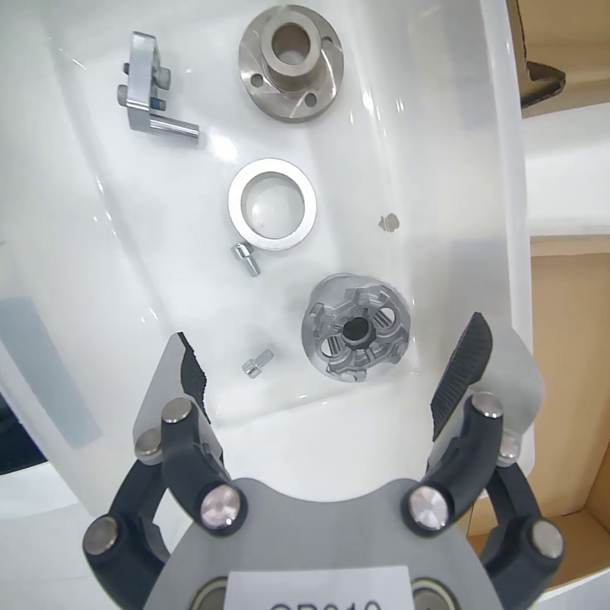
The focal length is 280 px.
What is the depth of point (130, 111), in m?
0.136
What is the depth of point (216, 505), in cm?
5.4
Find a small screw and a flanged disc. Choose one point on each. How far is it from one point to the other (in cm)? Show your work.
Small screw: pixel (258, 364), depth ~ 20.5 cm
Flanged disc: pixel (292, 68), depth ~ 14.1 cm
Gap across the image ~ 17.4 cm
Depth gap = 20.5 - 14.1 = 6.4 cm
Distance = sqrt(gap across the image**2 + depth gap**2) = sqrt(17.4**2 + 6.4**2) = 18.5 cm
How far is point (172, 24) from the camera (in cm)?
14.3
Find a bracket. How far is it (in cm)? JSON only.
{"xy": [148, 99], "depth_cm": 13.6}
